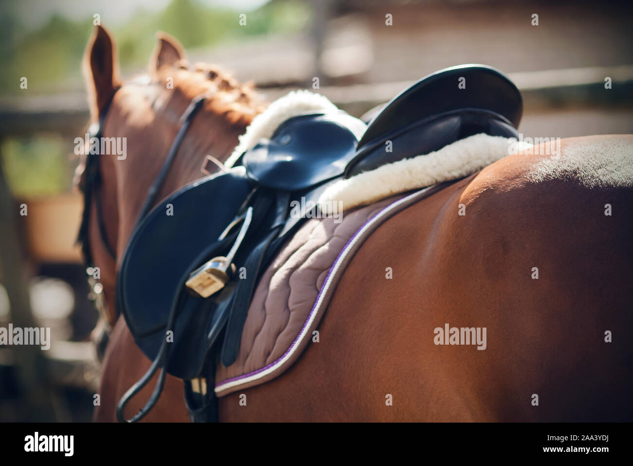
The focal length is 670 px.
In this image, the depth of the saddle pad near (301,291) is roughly 37 in.
